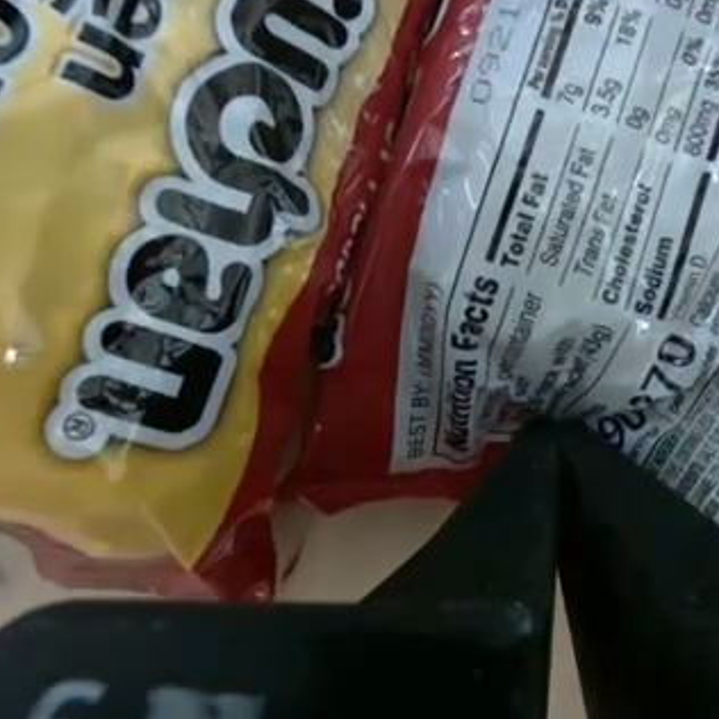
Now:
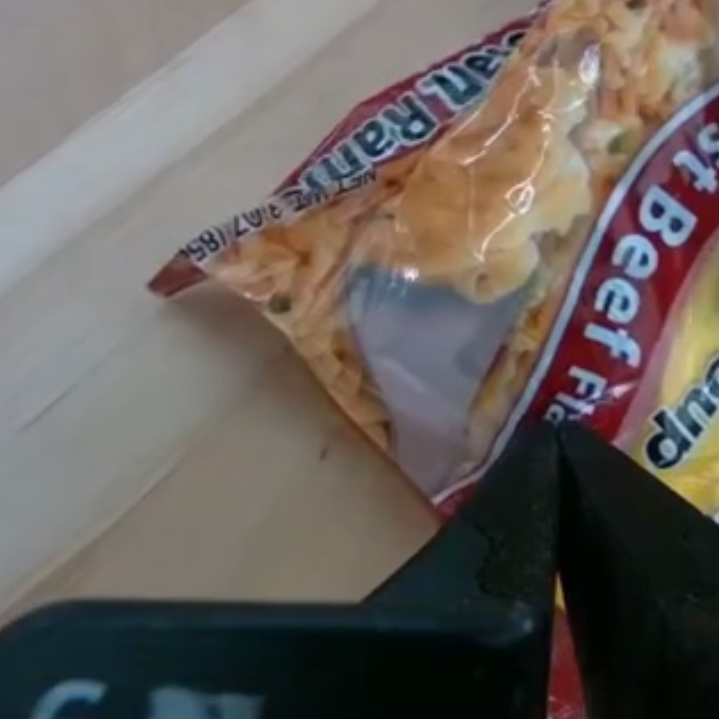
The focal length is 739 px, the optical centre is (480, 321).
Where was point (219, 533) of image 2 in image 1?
out of view
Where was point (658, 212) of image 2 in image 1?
out of view
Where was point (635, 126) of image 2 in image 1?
out of view
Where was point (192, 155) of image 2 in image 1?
out of view
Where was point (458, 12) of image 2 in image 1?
out of view
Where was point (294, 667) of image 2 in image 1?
on the gripper
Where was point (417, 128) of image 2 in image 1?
out of view
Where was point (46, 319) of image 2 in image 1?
out of view
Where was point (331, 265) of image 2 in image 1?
out of view
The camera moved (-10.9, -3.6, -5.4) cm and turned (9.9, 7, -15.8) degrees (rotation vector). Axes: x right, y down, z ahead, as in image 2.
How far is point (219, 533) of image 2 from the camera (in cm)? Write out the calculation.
In image 1: out of view, so can't triangulate
Depth ≈ 9.8 cm
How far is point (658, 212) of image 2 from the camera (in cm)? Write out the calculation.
In image 1: out of view, so can't triangulate
Depth ≈ 11.1 cm
